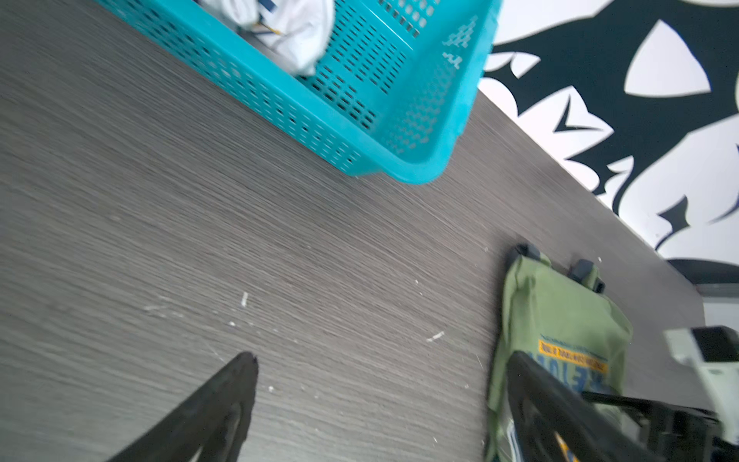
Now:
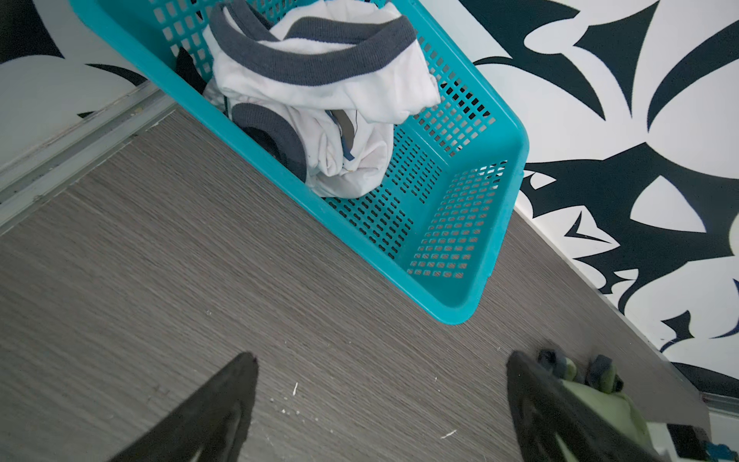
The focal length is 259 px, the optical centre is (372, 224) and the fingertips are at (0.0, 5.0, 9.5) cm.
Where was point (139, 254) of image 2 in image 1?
out of view
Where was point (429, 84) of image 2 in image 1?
out of view
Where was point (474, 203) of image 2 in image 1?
[441, 72]
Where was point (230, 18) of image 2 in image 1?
out of view
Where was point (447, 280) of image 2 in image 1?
[411, 151]
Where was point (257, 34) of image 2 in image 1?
out of view
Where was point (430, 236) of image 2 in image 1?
[395, 125]
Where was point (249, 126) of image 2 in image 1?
out of view
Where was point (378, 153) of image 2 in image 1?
[310, 9]
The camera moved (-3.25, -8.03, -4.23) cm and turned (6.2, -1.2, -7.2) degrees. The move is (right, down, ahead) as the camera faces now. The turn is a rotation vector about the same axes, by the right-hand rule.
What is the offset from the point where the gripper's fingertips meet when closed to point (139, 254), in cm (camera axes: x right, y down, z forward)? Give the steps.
Match in image 1: out of view, so can't triangulate
Estimated depth ≈ 21.8 cm
Right of the camera ≈ -19.7 cm
Down from the camera ≈ 2.3 cm
Offset = (right, down, depth) − fingertips = (-19.7, 2.3, 21.8) − (0.0, 5.0, 9.5) = (-19.7, -2.7, 12.3) cm
Between the fingers? no
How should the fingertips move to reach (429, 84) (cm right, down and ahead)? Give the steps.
Match in image 1: out of view, so can't triangulate
Estimated depth ≈ 20.7 cm
Right of the camera ≈ 4.6 cm
Down from the camera ≈ -10.5 cm
Offset = (right, down, depth) − fingertips = (4.6, -10.5, 20.7) − (0.0, 5.0, 9.5) = (4.6, -15.5, 11.2) cm
Between the fingers? no
